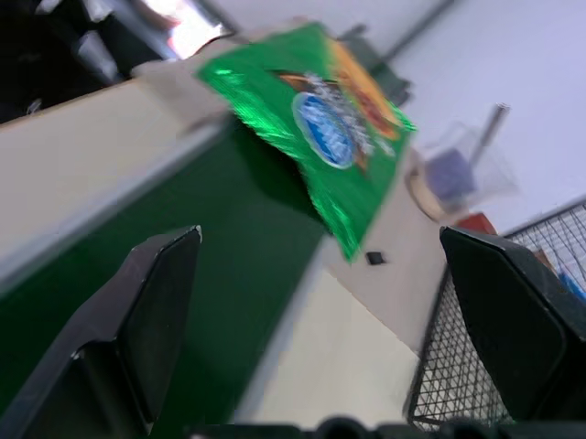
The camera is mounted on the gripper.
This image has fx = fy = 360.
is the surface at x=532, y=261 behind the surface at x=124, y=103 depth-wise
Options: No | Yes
No

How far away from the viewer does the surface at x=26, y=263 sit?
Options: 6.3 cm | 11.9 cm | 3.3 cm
11.9 cm

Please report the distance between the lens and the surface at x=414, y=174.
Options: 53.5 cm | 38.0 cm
53.5 cm

